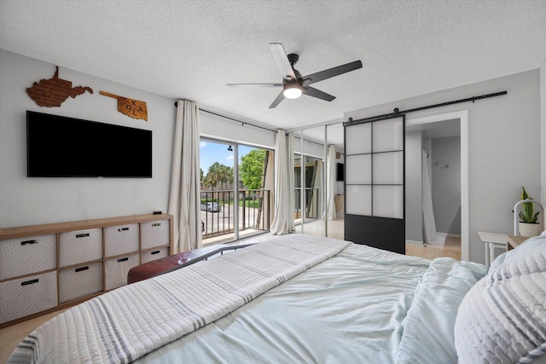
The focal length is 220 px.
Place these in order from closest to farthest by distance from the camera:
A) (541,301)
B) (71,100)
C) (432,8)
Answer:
(541,301)
(432,8)
(71,100)

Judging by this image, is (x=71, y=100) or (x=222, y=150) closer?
(x=71, y=100)

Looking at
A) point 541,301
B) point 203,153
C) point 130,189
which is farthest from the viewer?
point 203,153

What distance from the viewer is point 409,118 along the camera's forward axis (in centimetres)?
332

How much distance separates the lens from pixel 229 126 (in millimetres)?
4137

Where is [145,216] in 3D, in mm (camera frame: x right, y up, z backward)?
(-1627, -446, -2797)

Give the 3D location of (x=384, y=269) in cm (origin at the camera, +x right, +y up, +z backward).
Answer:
(70, -55, -138)

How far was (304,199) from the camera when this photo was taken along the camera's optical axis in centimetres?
532

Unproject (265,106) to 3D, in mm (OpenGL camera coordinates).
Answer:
(-121, 1257, -3670)

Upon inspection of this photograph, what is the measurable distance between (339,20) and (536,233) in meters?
2.70

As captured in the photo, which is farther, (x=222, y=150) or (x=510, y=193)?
(x=222, y=150)

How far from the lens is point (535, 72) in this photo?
8.11ft

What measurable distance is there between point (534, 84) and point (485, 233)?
1.77 metres

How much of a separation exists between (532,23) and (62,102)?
4426mm

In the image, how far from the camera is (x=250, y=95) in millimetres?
3145

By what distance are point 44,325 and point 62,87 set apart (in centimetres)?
262

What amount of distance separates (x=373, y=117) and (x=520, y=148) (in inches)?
69.0

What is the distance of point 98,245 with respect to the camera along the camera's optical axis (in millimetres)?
2289

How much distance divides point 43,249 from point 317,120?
436cm

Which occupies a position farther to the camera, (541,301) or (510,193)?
(510,193)

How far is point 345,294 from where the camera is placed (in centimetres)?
109

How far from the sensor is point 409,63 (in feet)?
7.68

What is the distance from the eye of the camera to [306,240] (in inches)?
78.5
